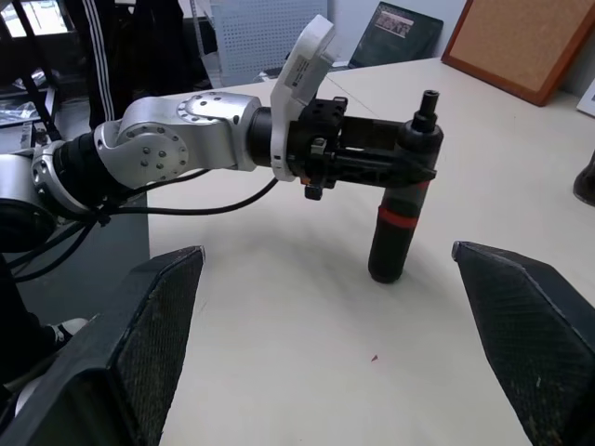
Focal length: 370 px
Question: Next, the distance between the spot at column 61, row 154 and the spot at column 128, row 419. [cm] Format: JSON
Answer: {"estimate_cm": 29.4}

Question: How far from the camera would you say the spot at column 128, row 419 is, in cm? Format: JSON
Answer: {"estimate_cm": 6.1}

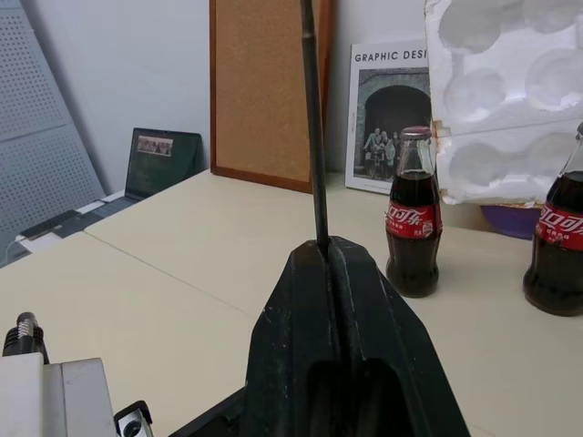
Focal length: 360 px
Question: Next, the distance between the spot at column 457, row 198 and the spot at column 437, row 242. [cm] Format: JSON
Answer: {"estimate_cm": 11.9}

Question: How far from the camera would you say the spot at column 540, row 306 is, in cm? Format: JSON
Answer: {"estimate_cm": 34.8}

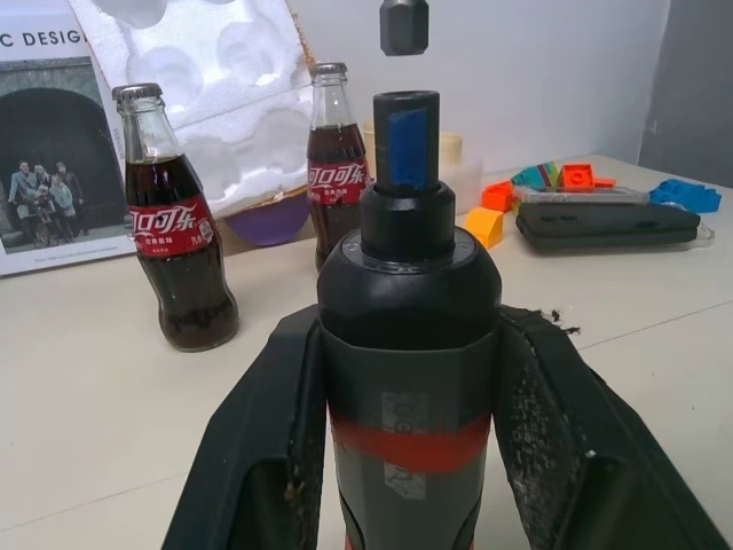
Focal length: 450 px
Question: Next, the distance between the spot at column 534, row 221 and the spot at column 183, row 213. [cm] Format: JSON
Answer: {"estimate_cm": 30.5}

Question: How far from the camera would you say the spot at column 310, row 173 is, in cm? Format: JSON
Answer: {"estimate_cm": 36.6}

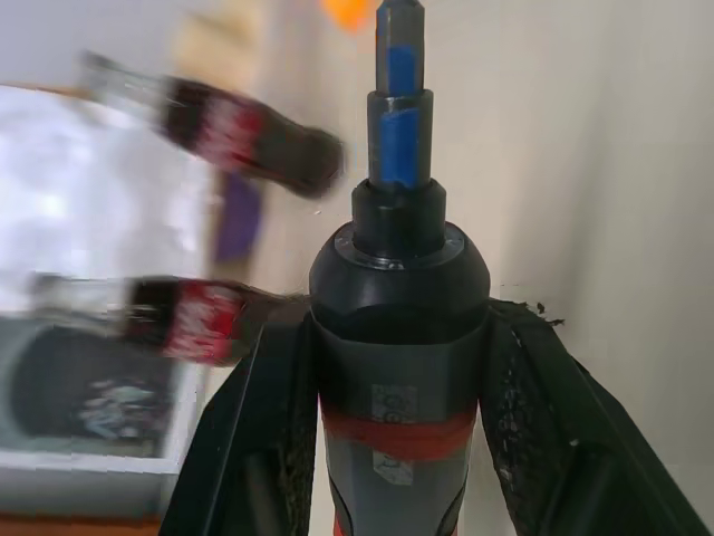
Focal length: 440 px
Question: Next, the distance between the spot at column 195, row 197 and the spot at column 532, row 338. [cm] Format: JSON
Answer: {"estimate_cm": 36.9}

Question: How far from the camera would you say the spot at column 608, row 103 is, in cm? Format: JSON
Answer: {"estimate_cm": 18.4}

